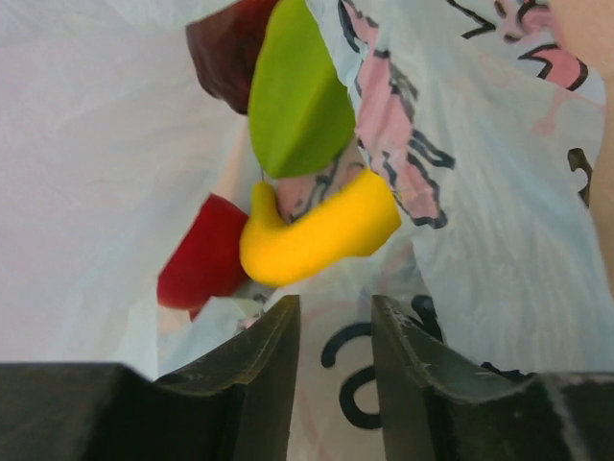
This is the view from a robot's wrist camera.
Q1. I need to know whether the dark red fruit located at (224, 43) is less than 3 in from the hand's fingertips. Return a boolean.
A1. false

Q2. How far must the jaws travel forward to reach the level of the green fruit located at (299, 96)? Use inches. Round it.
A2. 4 in

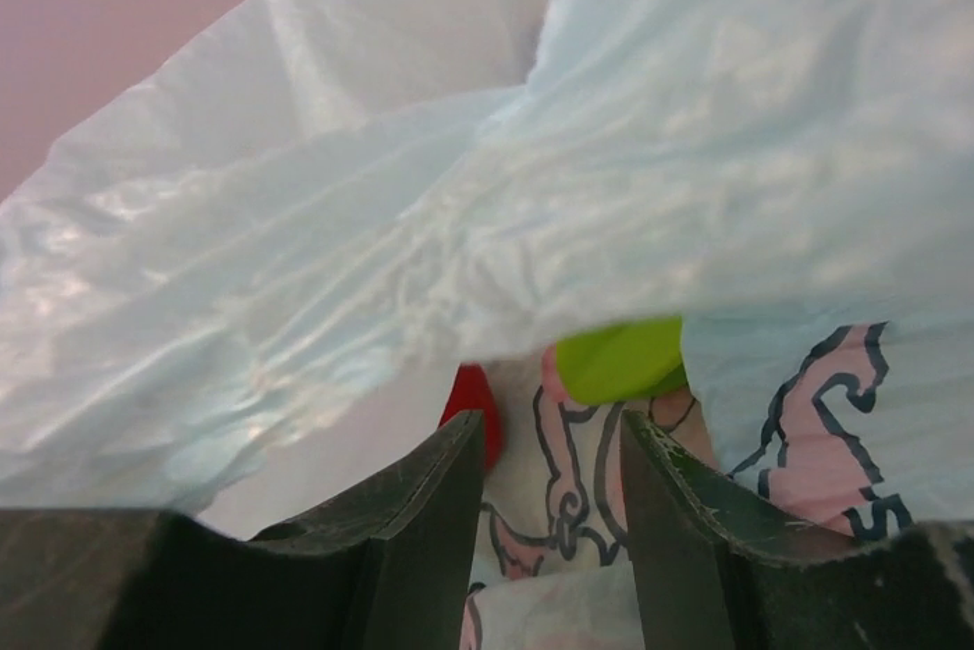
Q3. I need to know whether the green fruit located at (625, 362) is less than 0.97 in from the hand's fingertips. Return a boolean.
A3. false

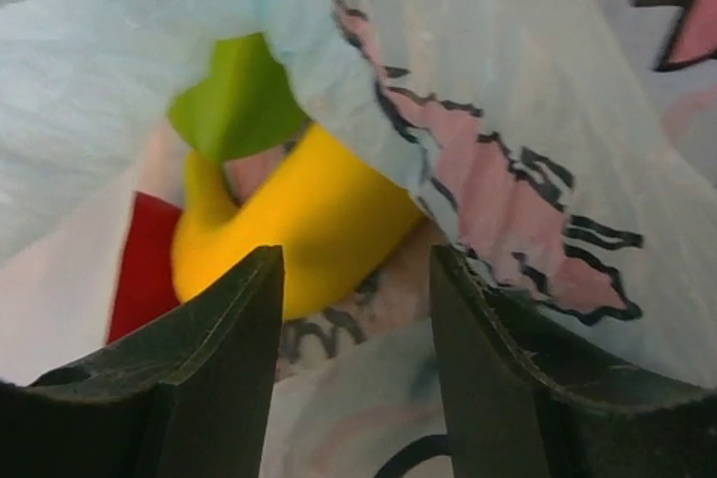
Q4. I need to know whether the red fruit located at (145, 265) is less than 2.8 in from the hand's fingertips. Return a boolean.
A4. false

